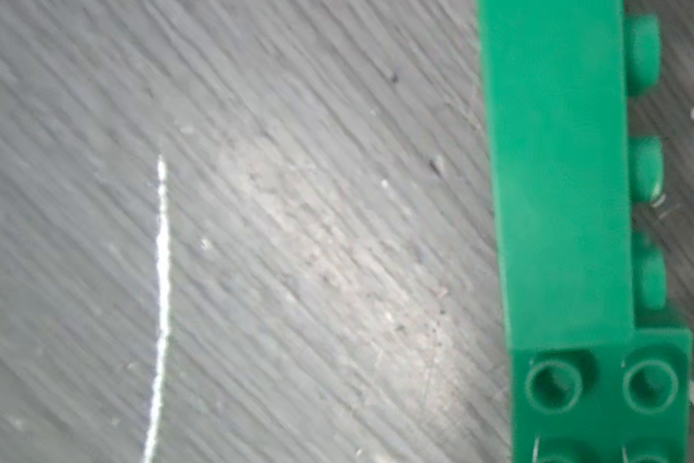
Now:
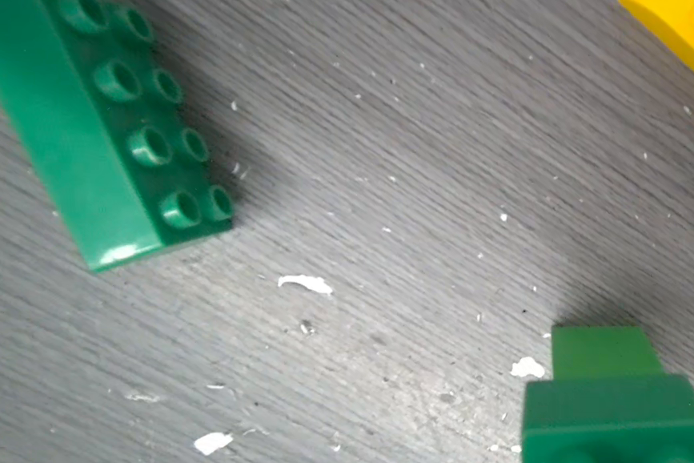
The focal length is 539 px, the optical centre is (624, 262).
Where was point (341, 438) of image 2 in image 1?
out of view
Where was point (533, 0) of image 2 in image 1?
out of view
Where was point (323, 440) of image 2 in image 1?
out of view
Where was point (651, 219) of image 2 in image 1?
out of view
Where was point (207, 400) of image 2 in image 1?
out of view
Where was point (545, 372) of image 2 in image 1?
out of view
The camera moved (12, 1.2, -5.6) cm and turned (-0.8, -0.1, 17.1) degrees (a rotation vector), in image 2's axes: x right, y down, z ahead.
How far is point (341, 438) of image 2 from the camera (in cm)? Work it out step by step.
Match in image 1: out of view, so can't triangulate
Depth by eye ≈ 18.0 cm
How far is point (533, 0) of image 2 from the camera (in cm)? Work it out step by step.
Match in image 1: out of view, so can't triangulate
Depth by eye ≈ 16.4 cm
